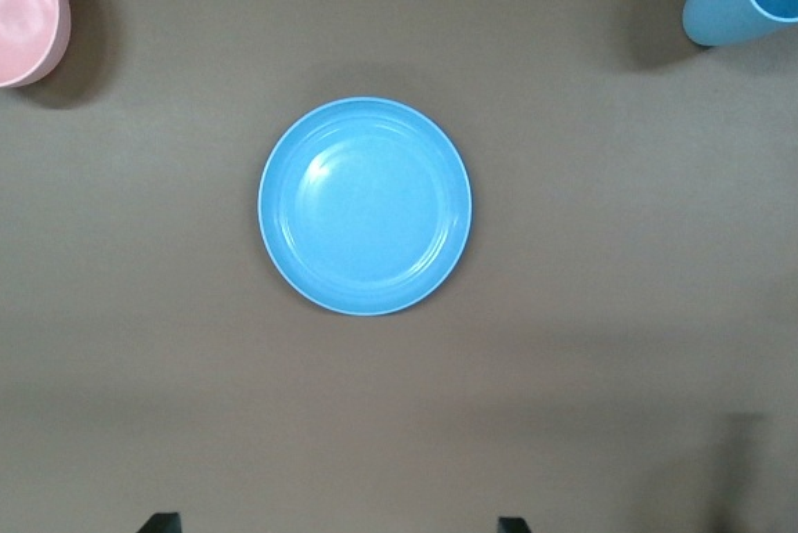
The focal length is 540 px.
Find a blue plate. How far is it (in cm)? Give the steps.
Position in the image: (365, 193)
Endpoints: (365, 98), (365, 314)
Size in pixels = 314 - 98 = 216 px
True size ≈ 19.9 cm
Depth = focal length * true size / size in pixels = 540 * 19.9 / 216 = 49.8 cm
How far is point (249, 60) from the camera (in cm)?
49.0
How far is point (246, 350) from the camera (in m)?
0.551
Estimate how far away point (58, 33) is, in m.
0.446
